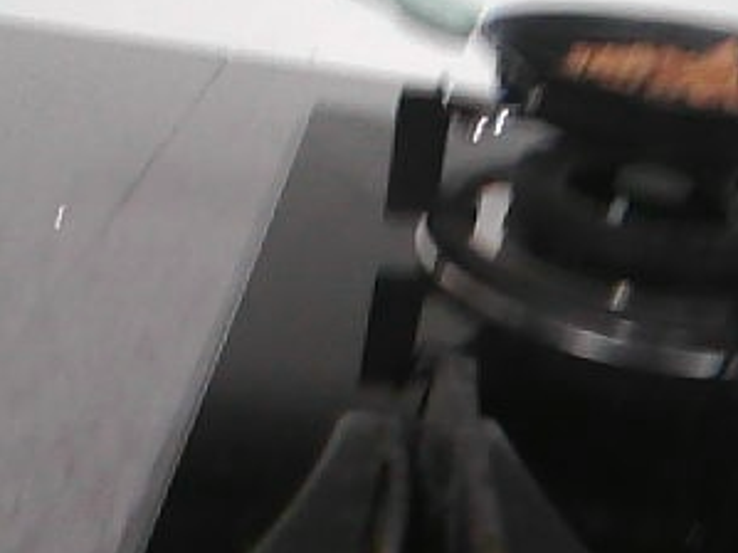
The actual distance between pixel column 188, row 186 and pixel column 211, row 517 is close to 9.6 in.
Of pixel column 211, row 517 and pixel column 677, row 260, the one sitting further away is pixel column 677, row 260.
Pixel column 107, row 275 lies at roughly 16.8 in from the camera.
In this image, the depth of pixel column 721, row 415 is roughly 14.8 in.
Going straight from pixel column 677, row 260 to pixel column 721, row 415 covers 2.6 in.
